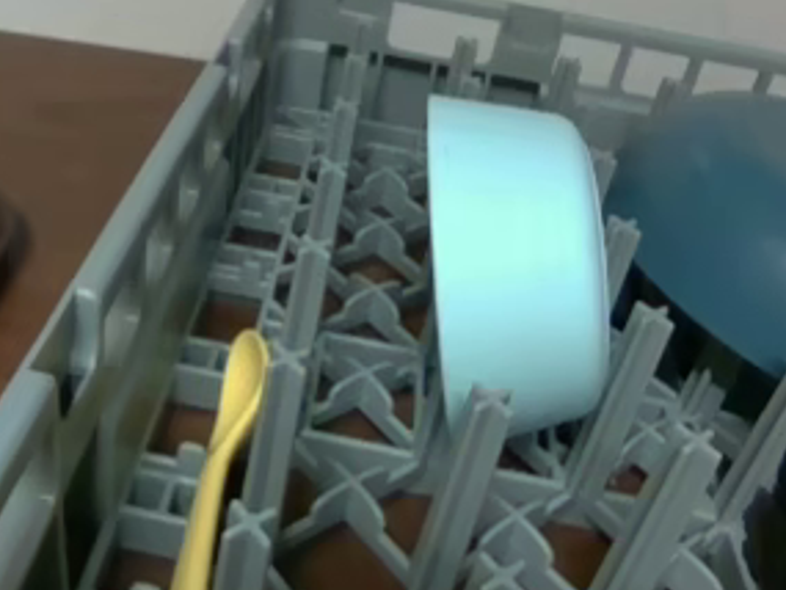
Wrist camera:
Actual length of the light blue cup at (522, 301), please. (in cm) Format: JSON
Answer: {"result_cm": 9.8}
Camera distance of the light blue cup at (522, 301) in cm? Format: JSON
Answer: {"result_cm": 25.0}
